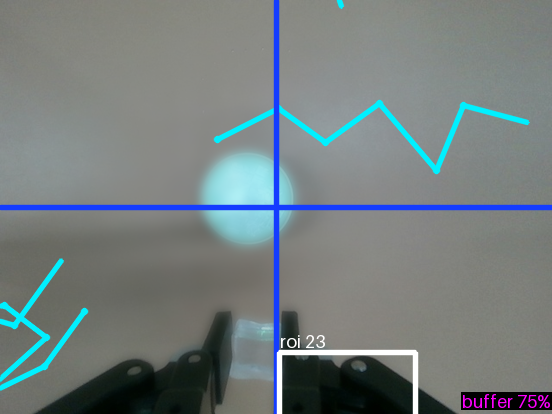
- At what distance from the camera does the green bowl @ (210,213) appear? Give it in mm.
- Approximately 503 mm
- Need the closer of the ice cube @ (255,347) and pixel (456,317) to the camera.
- The ice cube @ (255,347)
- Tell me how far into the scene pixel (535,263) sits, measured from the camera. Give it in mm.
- Approximately 547 mm
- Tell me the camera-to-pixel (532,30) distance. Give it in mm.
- Approximately 505 mm
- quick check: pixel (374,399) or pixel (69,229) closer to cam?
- Pixel (374,399)
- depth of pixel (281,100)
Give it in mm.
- Approximately 523 mm
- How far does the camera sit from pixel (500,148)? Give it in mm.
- Approximately 526 mm
